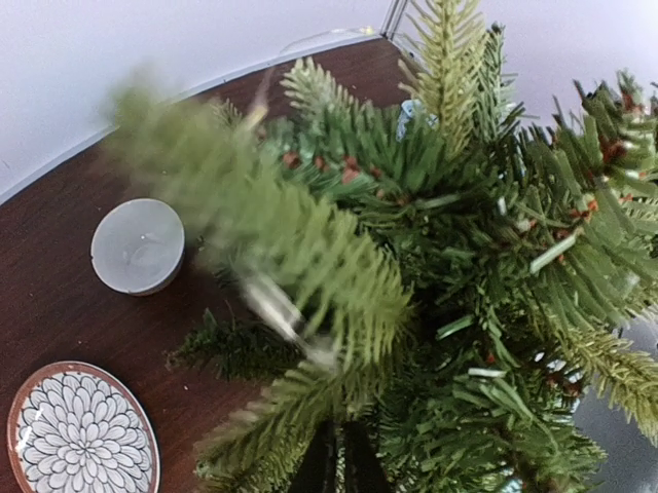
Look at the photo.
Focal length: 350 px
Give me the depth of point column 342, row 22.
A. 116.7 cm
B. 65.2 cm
B

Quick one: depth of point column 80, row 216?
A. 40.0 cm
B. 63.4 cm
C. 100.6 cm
A

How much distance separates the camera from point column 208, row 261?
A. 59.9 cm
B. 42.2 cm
B

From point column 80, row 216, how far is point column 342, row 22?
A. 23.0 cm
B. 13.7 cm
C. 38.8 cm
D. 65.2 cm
D

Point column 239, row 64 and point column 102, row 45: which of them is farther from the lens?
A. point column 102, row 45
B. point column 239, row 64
B

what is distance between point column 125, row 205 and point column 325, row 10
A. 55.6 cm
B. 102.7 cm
A

